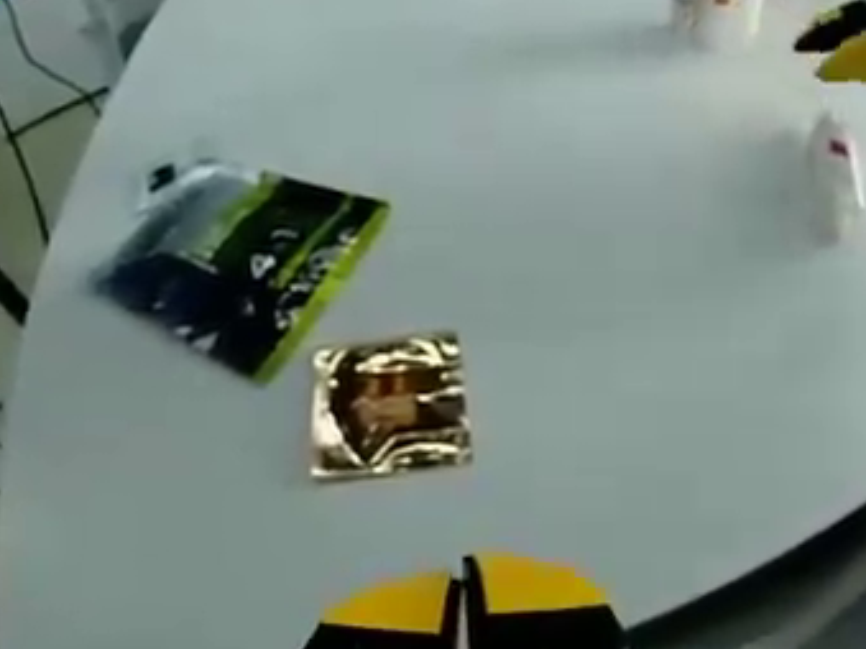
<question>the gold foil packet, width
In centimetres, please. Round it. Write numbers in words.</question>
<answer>Six centimetres.</answer>
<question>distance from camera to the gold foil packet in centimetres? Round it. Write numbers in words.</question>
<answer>Twenty-two centimetres.</answer>
